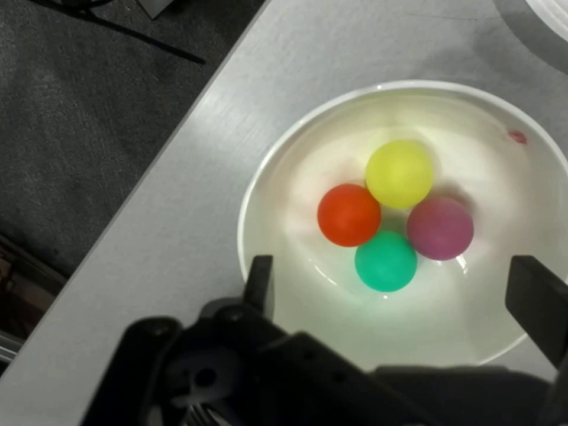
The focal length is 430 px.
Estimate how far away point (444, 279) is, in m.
0.290
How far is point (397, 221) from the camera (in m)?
0.285
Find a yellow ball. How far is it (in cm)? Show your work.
Pixel: (399, 173)
Opposite edges: (399, 139), (399, 209)
Apparent span = 209 - 139 = 70 px
Physical span: about 4.0 cm
Distance = focal length * physical span / apparent span = 430 * 4.0 / 70 = 24.6 cm
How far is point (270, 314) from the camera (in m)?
0.138
